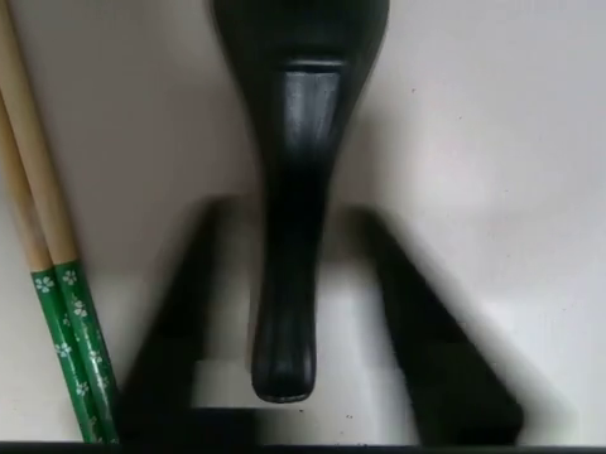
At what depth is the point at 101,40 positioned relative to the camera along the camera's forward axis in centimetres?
13.0

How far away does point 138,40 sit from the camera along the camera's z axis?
0.131m

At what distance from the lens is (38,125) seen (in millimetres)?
133

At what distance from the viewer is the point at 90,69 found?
13.0 centimetres

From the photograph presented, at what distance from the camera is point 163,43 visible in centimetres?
13.0

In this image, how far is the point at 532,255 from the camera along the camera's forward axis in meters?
0.162

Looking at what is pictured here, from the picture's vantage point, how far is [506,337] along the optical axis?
176 millimetres

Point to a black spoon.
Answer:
(287, 151)
